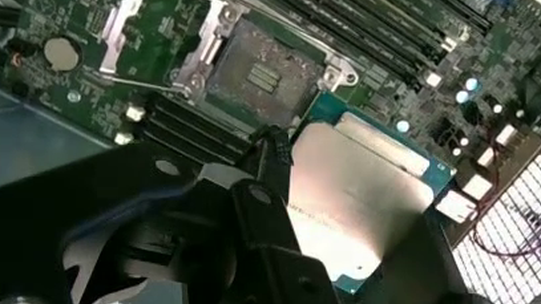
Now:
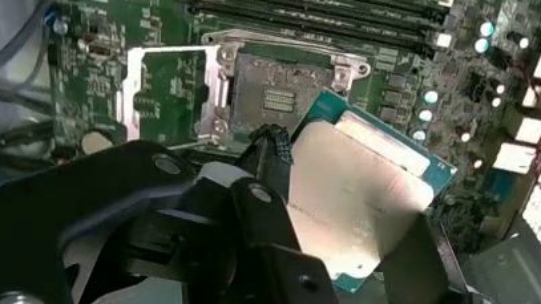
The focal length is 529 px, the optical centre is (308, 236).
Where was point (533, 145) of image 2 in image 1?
[475, 200]
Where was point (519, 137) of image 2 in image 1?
[465, 189]
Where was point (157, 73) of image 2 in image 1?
[152, 5]
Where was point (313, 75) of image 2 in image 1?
[303, 65]
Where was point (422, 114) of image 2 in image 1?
hidden
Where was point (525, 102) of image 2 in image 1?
[480, 161]
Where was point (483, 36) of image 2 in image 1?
[466, 89]
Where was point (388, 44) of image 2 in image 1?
[382, 64]
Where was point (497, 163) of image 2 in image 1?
[440, 206]
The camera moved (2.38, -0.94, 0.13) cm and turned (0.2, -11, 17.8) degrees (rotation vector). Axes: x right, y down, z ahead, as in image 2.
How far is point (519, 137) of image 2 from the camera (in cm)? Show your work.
Same point in image 1: (465, 189)
Lens distortion: small
Corrected for the turn = (465, 189) rotated by (-0.2, 11, -17.8) degrees = (558, 122)
Parallax in x = 558 - 519 = 39 px
Pixels from centre = 558 - 308 = 250 px
Depth = (focal length × move right - pixels from centre × move ahead) / parallax = (529 × 2.38 - 250 × 0.13) / 39 = (1259.02 - 32.5) / 39 = 1226.52 / 39 = 31.4 cm
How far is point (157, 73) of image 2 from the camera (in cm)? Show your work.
Same point in image 1: (152, 5)
Lens distortion: small
Corrected for the turn = (152, 5) rotated by (-0.2, 11, -17.8) degrees = (197, 59)
Parallax in x = 197 - 157 = 40 px
Pixels from centre = 197 - 308 = -111 px
Depth = (focal length × move right - pixels from centre × move ahead) / parallax = (529 × 2.38 - (-111) × 0.13) / 40 = (1259.02 - (-14.43)) / 40 = 1273.45 / 40 = 31.8 cm
